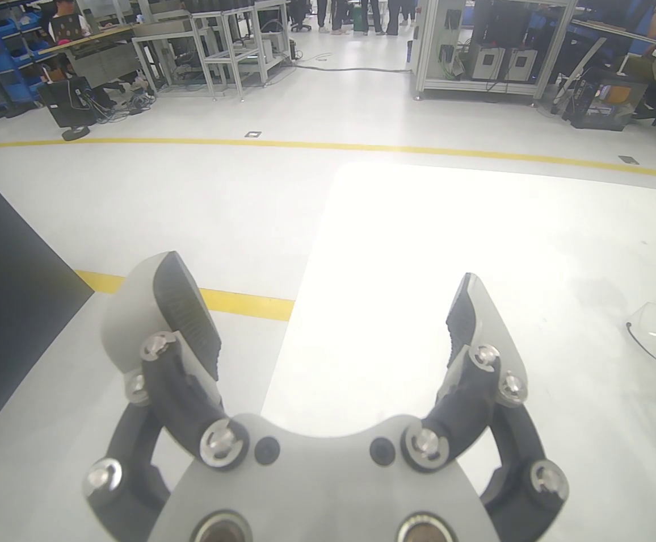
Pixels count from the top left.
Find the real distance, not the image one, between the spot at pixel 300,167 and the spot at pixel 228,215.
Roughly 0.66 meters
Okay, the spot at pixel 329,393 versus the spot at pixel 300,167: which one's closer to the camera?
The spot at pixel 329,393
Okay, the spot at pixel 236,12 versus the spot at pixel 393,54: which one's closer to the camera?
The spot at pixel 236,12
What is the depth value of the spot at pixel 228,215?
Roughly 1.58 meters
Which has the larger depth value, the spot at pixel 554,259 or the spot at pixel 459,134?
The spot at pixel 459,134
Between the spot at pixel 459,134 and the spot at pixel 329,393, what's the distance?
Roughly 2.53 meters
